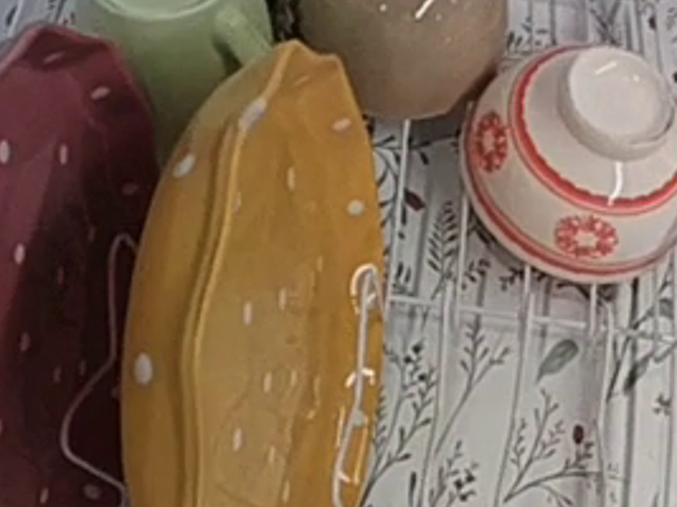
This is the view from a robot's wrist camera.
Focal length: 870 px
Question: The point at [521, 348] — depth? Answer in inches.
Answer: Depth: 14.9 inches.

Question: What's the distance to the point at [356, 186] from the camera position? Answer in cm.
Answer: Approximately 31.0 centimetres.

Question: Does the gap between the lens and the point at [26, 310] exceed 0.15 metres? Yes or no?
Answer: Yes

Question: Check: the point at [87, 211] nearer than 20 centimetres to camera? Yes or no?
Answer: No

